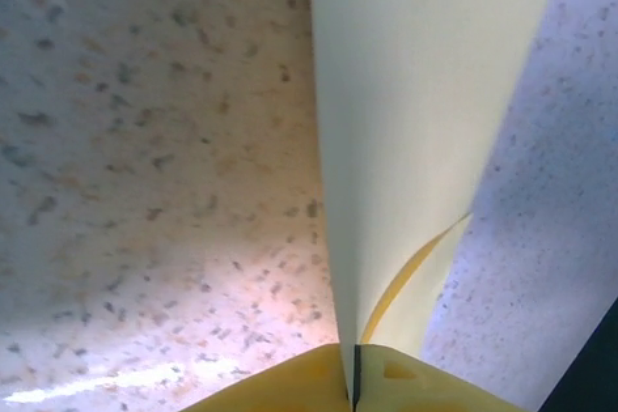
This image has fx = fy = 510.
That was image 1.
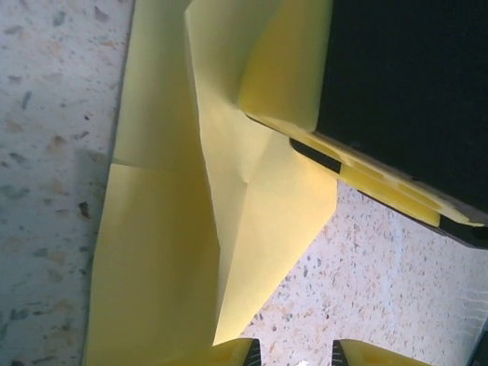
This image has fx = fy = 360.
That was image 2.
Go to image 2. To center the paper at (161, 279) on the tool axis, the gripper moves 3.5 centimetres to the left and 1.7 centimetres up.
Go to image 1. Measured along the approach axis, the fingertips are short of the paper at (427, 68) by 4.6 centimetres.
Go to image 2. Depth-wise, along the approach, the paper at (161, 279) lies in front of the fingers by 0.9 centimetres.
